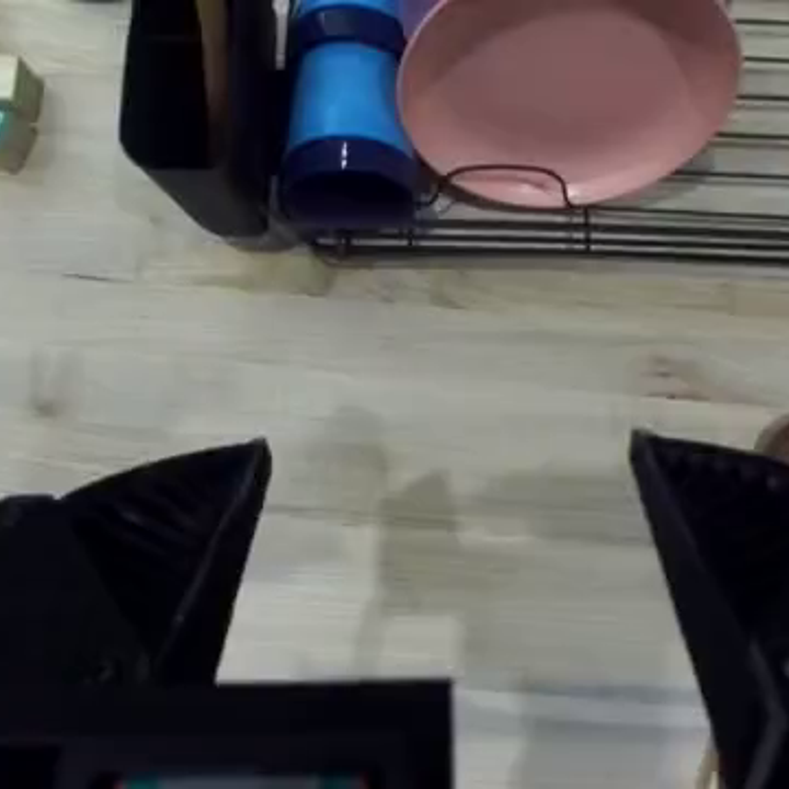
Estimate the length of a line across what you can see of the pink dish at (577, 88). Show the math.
Actual size ≈ 17.4 cm
Edge pixels: (399, 104), (730, 104)
Size in pixels = 730 - 399 = 331 px
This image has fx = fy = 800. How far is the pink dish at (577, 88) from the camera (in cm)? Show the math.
Depth = focal length · actual size / size in pixels = 800 · 17.4 / 331 = 42.1 cm
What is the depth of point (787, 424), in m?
0.48
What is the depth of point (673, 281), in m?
0.51
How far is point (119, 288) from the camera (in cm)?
50.1
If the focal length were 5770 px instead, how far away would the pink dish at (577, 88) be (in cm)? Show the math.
Depth = focal length · actual size / size in pixels = 5770 · 17.4 / 331 = 303.3 cm
